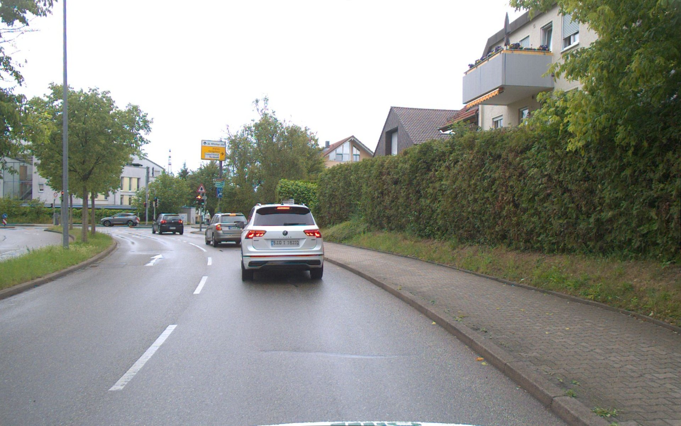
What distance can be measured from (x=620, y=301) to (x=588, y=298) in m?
0.64

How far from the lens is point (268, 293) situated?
10862mm

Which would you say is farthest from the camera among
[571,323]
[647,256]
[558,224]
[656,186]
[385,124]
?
[385,124]

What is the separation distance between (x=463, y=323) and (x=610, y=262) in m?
3.54

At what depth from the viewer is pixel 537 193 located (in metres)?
11.4

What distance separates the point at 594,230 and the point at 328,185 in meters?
22.0

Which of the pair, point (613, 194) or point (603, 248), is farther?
point (603, 248)

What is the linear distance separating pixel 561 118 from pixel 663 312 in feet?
15.4

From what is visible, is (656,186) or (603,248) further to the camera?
(603,248)

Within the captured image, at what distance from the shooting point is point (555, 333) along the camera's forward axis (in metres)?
6.62

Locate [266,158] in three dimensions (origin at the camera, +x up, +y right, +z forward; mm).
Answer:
(3812, -6274, 44893)

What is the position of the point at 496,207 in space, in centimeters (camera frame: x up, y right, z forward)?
(4, 335, 1281)

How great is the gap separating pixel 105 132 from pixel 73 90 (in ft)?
5.83

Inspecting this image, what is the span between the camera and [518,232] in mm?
12048

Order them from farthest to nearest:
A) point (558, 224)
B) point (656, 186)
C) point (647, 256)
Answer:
1. point (558, 224)
2. point (647, 256)
3. point (656, 186)

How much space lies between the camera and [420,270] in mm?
13457

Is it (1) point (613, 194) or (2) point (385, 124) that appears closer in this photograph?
(1) point (613, 194)

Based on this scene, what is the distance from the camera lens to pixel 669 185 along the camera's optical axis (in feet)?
25.6

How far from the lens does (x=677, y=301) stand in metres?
7.16

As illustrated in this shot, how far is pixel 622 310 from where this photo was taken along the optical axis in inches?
309

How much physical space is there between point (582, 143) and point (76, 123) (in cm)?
1826

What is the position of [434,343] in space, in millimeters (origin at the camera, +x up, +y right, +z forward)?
(-1478, 1026, 6656)

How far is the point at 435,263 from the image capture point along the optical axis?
1485cm
